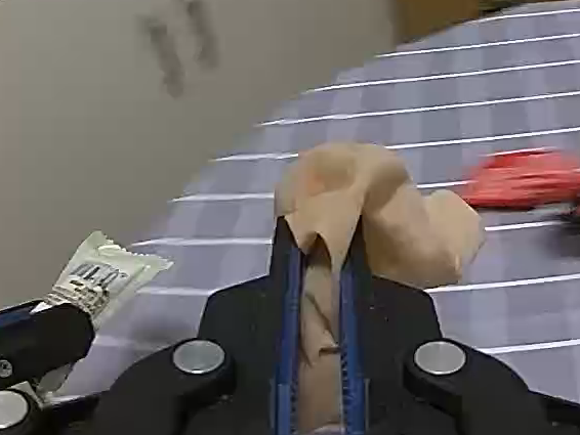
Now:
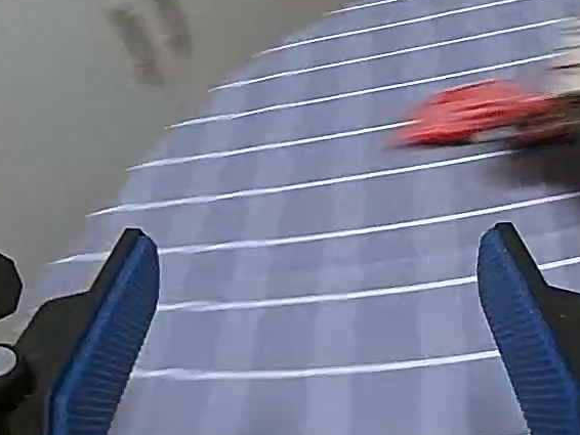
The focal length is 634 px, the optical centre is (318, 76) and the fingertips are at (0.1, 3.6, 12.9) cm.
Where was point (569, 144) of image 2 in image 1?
out of view
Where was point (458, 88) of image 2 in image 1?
[511, 153]
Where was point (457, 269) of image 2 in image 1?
[508, 337]
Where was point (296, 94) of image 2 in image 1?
[347, 140]
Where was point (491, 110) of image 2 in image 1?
[546, 182]
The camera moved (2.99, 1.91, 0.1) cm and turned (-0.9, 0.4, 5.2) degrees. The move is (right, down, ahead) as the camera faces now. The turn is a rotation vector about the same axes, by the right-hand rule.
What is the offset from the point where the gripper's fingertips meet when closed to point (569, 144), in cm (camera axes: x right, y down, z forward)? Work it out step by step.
Match in image 1: out of view, so can't triangulate
Depth by eye: about 24.4 cm
Right of the camera: about 10.3 cm
Down from the camera: about 2.8 cm
Offset = (right, down, depth) - fingertips = (10.3, 2.8, 24.4) - (0.1, 3.6, 12.9) = (10.2, -0.8, 11.5) cm
Would the fingertips close on that exact spot? no
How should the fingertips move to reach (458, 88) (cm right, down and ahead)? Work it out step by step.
Match in image 1: (511, 153)
Lens distortion: too large to triangulate
Depth by eye: about 30.9 cm
Right of the camera: about 7.0 cm
Down from the camera: about 0.6 cm
Offset = (right, down, depth) - fingertips = (7.0, 0.6, 30.9) - (0.1, 3.6, 12.9) = (6.9, -3.0, 18.0) cm
Would the fingertips close on that exact spot? no
